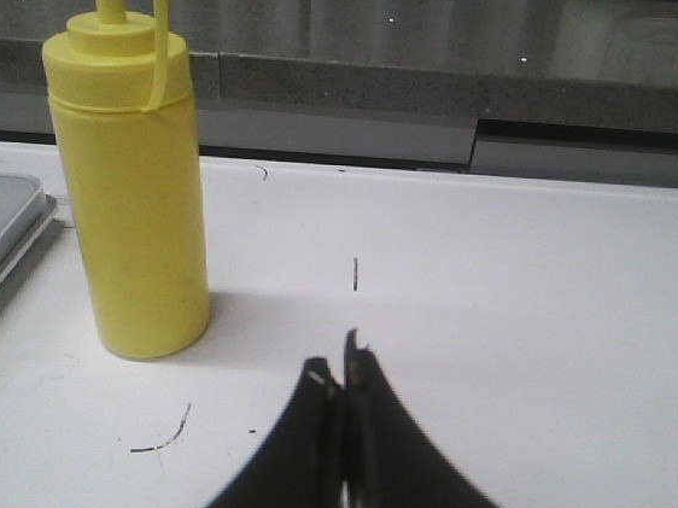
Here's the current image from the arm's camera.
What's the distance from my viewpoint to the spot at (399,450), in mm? Approx. 79 mm
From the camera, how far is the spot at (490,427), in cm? Approx. 30.5 cm
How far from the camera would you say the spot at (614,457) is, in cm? Approx. 29.5 cm
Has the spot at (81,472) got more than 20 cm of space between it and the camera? Yes
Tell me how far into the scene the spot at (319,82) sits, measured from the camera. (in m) Approx. 0.496 m
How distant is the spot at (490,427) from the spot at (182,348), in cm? Approx. 16.9 cm
